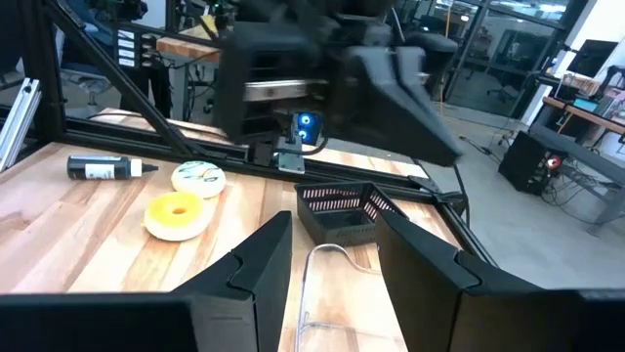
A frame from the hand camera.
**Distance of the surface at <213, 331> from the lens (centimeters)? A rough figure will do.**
about 4 cm

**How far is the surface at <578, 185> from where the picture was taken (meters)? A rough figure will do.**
about 2.99 m

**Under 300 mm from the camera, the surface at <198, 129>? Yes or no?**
no

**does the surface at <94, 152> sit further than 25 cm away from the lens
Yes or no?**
yes

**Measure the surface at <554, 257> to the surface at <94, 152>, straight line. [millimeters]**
about 2667 mm

